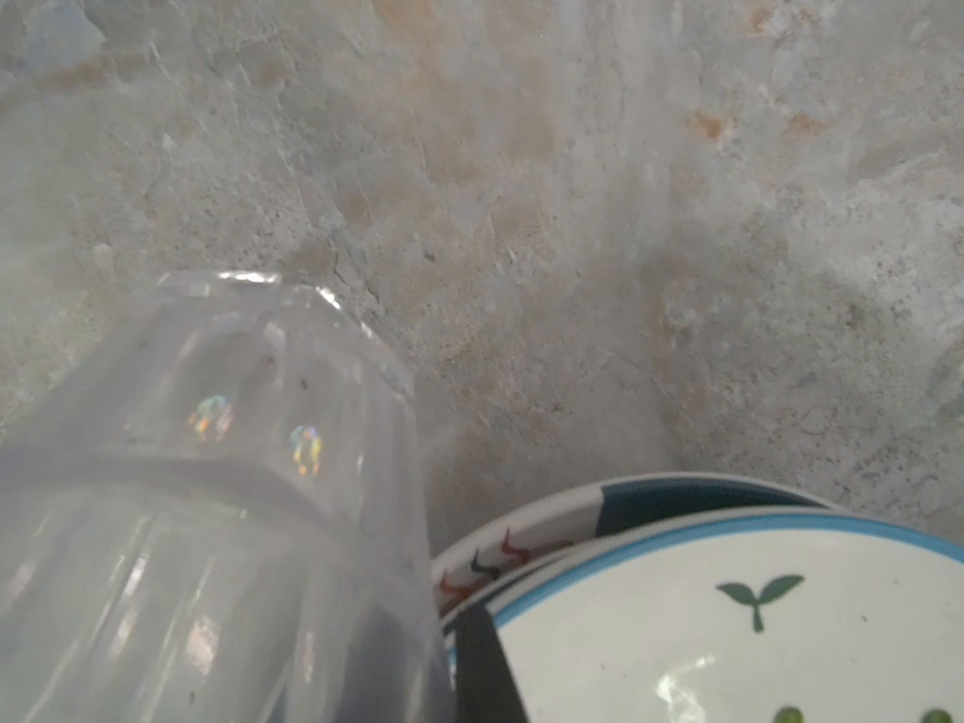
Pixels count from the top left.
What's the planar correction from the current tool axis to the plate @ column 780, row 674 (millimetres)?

right 80 mm / down 53 mm

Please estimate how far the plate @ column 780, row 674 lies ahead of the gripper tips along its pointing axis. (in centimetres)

3.0 cm

